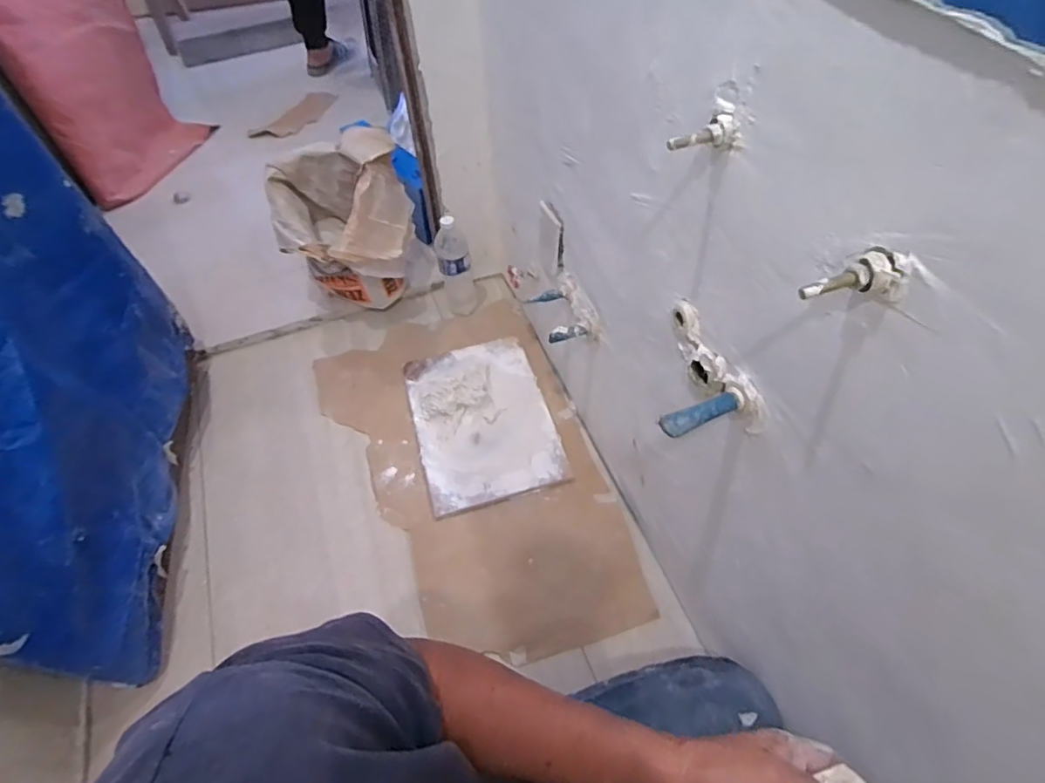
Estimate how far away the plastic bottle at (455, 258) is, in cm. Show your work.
Edges: (442, 216), (468, 314)
Real size: about 24.5 cm
Size in the image = sqrt((468 - 442)^2 + (314 - 216)^2) = 101 px
Focal length: about 520 px
Distance = focal length * real size / size in the image = 520 * 24.5 / 101 = 126.1 cm
